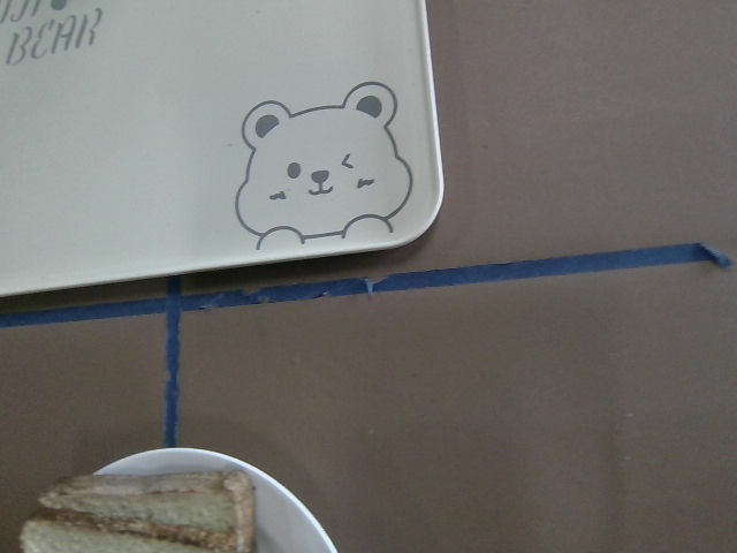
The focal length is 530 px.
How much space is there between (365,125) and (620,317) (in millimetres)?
186

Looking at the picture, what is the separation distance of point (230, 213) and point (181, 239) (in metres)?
0.037

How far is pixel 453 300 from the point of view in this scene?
0.305m

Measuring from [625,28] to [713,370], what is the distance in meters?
0.199

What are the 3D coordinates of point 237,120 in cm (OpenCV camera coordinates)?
(-8.7, -10.2, 35.2)

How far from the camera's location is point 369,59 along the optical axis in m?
0.340

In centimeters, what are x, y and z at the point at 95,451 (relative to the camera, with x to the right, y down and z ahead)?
(-17.2, 11.1, 33.3)

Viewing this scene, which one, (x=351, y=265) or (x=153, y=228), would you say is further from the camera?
(x=153, y=228)

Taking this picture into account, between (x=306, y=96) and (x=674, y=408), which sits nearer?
(x=674, y=408)

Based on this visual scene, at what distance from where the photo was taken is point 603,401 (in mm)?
280

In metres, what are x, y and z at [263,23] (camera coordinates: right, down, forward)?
(-0.073, -0.171, 0.362)

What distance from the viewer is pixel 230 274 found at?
336 millimetres

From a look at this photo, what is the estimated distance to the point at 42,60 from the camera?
0.399 m

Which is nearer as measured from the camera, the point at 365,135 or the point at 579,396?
the point at 579,396

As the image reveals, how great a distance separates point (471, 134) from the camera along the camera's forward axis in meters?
0.320

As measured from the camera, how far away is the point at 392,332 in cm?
30.9

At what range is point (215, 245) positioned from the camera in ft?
1.110

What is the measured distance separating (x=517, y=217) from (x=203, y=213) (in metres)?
0.197

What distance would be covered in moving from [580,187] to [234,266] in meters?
0.208

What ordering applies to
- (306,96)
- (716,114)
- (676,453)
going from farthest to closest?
(306,96)
(716,114)
(676,453)

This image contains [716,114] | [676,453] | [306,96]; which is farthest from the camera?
[306,96]

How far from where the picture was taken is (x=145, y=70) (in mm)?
376

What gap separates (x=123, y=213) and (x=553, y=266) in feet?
0.907
